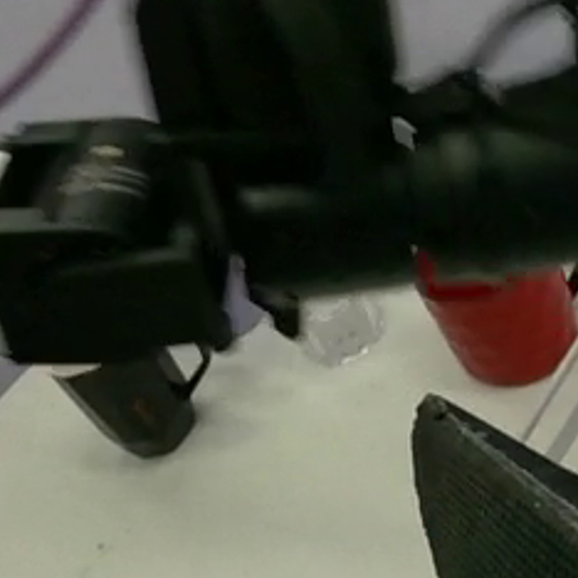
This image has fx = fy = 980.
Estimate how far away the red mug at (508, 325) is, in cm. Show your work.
Actual size ≈ 9.3 cm
Endpoints: (433, 316), (575, 334)
Size in pixels = √((575 − 433)² + (334 − 316)²) = 143 px
Distance = focal length × actual size / size in pixels = 980 × 9.3 / 143 = 63.7 cm
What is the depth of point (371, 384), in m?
0.695
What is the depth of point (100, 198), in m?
0.299
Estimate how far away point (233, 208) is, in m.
0.282
